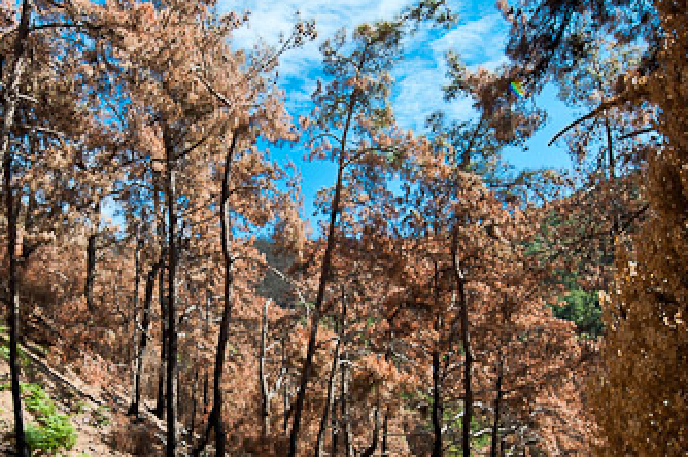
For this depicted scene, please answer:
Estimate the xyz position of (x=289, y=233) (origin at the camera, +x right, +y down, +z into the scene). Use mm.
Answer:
(-1587, 247, 15469)

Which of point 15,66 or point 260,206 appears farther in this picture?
point 260,206

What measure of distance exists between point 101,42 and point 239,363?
23143 millimetres

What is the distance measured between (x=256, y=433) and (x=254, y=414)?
3121mm

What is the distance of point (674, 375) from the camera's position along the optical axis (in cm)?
462

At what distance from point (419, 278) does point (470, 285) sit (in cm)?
114

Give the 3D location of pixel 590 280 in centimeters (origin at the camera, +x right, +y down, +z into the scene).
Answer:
(349, 90, 936)

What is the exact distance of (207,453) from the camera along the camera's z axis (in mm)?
18955

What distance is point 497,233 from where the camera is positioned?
41.3 ft

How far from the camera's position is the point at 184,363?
99.7 feet

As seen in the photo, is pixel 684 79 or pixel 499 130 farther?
pixel 499 130

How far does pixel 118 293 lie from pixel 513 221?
2421 centimetres

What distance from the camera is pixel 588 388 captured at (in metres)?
5.09

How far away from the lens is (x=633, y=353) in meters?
4.78

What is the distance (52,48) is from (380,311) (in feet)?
33.0

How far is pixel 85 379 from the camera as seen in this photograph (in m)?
18.8

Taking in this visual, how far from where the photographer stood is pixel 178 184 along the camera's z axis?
593 inches

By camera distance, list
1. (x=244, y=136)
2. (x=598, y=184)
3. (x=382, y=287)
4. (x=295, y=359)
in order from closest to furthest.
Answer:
1. (x=598, y=184)
2. (x=244, y=136)
3. (x=382, y=287)
4. (x=295, y=359)

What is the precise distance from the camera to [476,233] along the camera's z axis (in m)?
12.8

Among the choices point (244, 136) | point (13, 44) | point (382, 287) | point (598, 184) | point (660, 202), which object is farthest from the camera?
point (382, 287)

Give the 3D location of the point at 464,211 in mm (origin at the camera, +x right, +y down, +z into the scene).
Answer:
(2254, -202, 12657)

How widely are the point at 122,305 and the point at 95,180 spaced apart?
66.6ft
